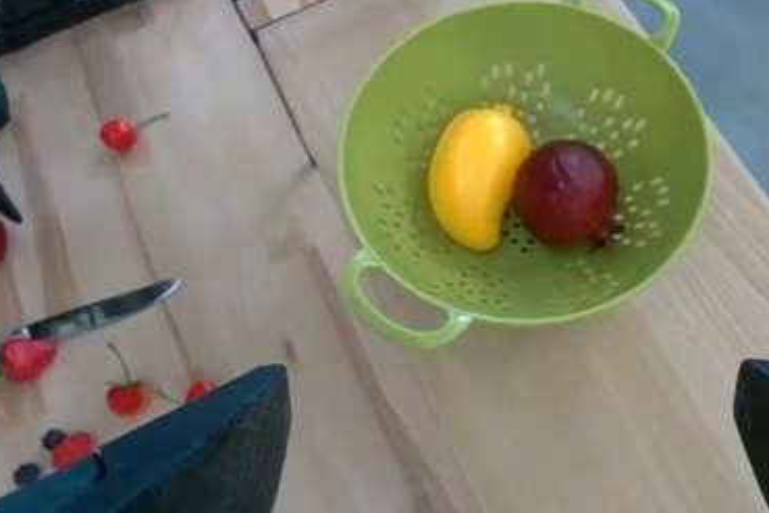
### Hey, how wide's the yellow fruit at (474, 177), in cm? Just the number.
3.9

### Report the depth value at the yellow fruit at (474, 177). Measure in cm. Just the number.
30.2

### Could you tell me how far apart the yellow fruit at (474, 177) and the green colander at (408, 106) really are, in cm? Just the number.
4.9

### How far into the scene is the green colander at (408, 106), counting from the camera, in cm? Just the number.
31.6

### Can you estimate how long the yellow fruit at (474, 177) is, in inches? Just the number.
2.6

